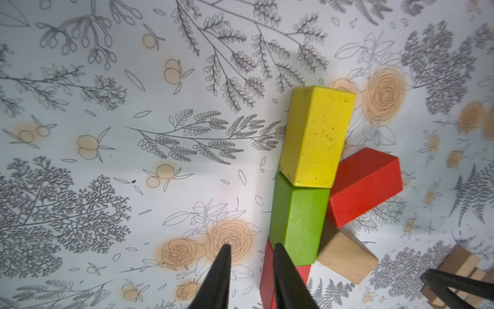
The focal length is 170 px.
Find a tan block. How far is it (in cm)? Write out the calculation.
Pixel: (343, 254)
Endpoints: (333, 270), (354, 236)
Size in pixels = sqrt((354 - 333)**2 + (270 - 236)**2) = 40 px
Real size ~ 3.2 cm
Depth = focal length * real size / size in pixels = 170 * 3.2 / 40 = 13.6 cm
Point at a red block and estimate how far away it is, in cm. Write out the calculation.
Pixel: (368, 180)
Endpoints: (328, 201), (399, 160)
Size in pixels = sqrt((399 - 328)**2 + (201 - 160)**2) = 82 px
Real size ~ 5.9 cm
Depth = focal length * real size / size in pixels = 170 * 5.9 / 82 = 12.2 cm
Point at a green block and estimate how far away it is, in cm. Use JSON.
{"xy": [299, 204], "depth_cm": 11.8}
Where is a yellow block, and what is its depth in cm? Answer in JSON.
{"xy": [321, 107], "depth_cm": 10.2}
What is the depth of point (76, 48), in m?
0.096
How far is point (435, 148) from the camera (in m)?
0.169
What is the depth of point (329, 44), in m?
0.123
